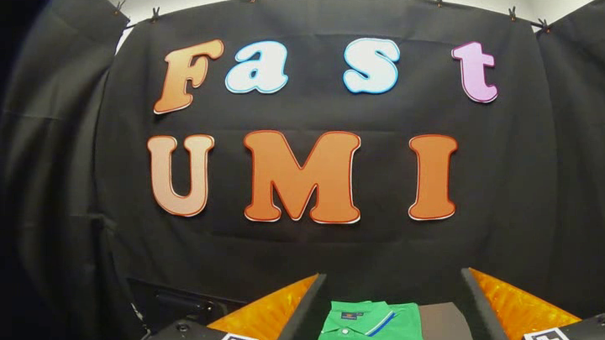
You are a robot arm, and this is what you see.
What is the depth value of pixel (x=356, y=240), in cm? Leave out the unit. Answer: 79.4
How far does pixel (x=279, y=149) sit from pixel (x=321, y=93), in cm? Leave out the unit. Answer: 23.9
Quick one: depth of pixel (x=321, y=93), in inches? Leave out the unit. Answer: 32.8
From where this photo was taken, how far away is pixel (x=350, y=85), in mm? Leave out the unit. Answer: 817
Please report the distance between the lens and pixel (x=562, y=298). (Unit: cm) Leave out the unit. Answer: 53.8
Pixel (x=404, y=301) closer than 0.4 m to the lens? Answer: No
